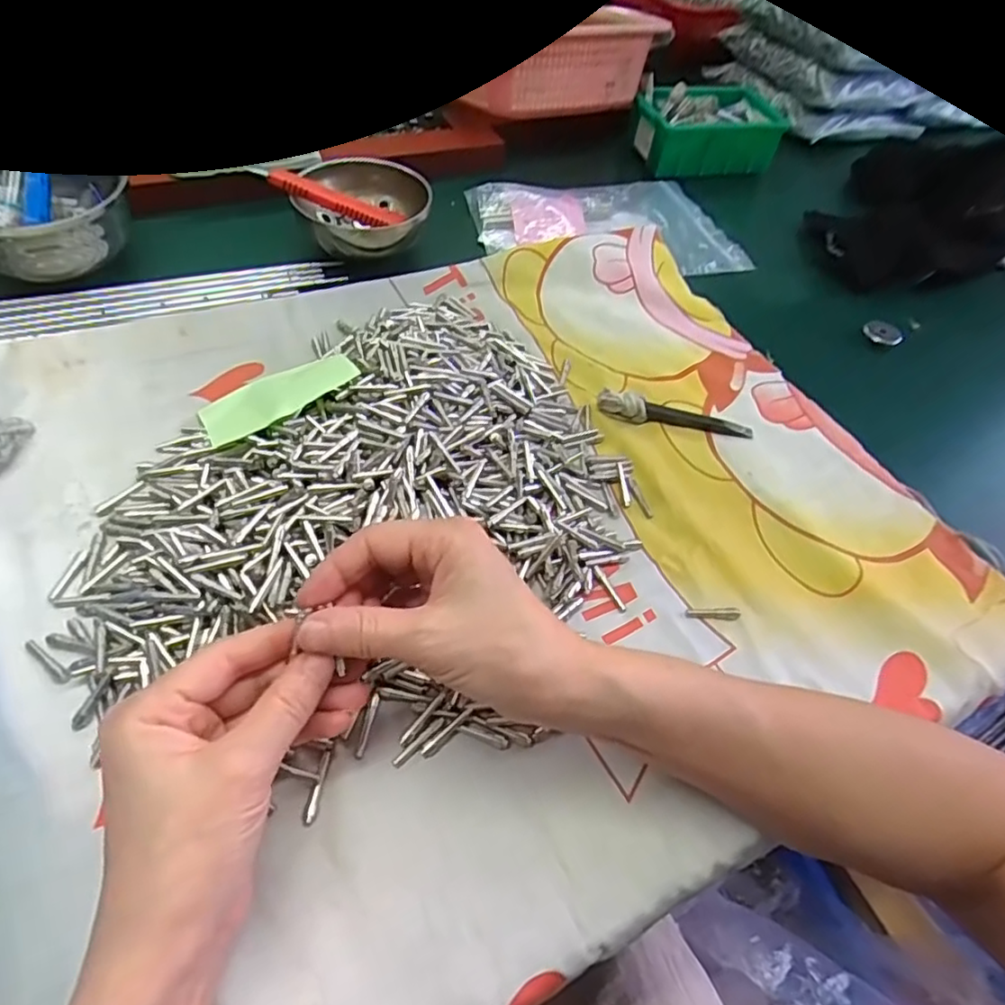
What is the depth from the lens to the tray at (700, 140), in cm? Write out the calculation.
Edge pixels: (633, 131), (788, 127)
Actual size across the line of sight ≈ 16.6 cm
Size in pixels = √((788 − 633)² + (131 − 127)²) = 155 px
Focal length ≈ 630 px
Depth = focal length × actual size ÷ size in pixels = 630 × 16.6 ÷ 155 = 67.5 cm
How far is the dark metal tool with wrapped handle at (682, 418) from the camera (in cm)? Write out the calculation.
Edge pixels: (598, 395), (749, 439)
Actual size across the line of sight ≈ 10.8 cm
Size in pixels = √((749 − 598)² + (439 − 395)²) = 157 px
Depth = focal length × actual size ÷ size in pixels = 630 × 10.8 ÷ 157 = 43.3 cm
